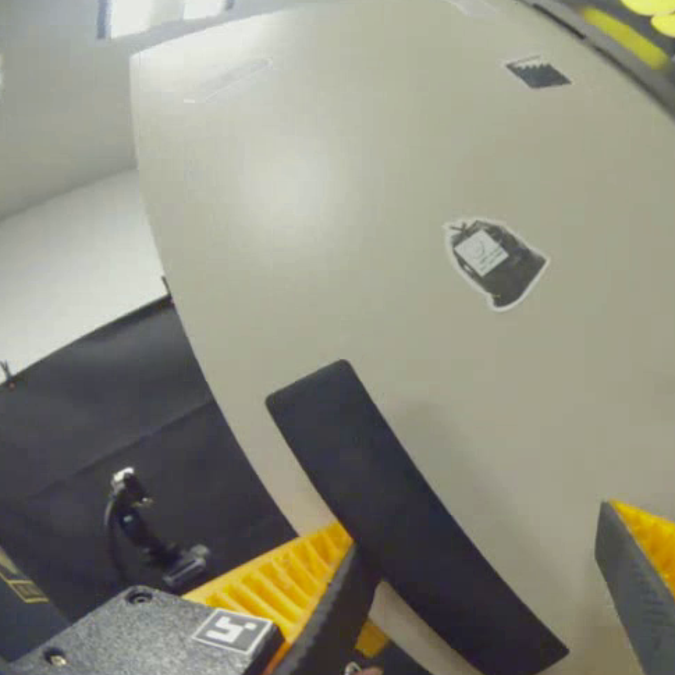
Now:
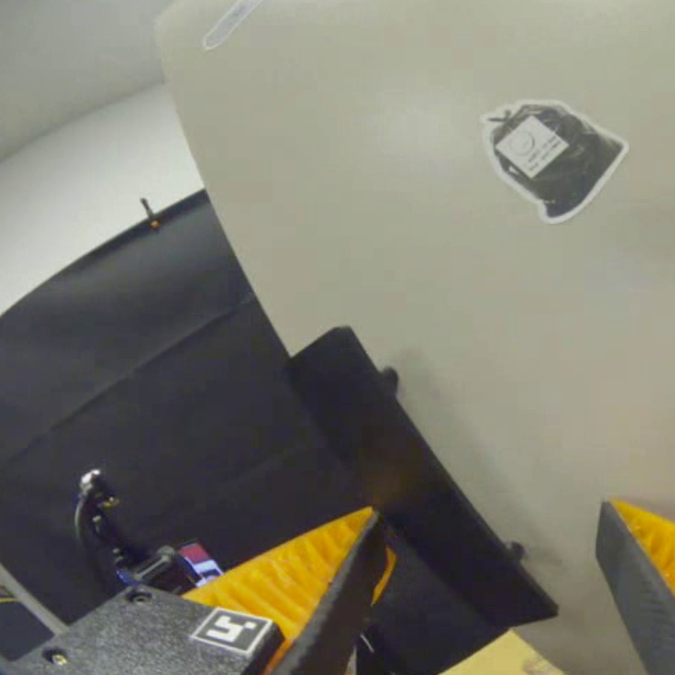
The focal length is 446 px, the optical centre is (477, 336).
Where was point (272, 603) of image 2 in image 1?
on the gripper
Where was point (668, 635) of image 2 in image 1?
on the gripper
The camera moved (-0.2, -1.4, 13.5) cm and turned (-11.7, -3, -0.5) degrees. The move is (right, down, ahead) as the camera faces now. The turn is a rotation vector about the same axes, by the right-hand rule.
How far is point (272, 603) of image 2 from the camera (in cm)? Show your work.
Match in image 1: it moves with the camera, so can't triangulate
Estimated depth ≈ 8.1 cm
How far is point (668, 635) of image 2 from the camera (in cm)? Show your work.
Match in image 1: it moves with the camera, so can't triangulate
Estimated depth ≈ 7.2 cm
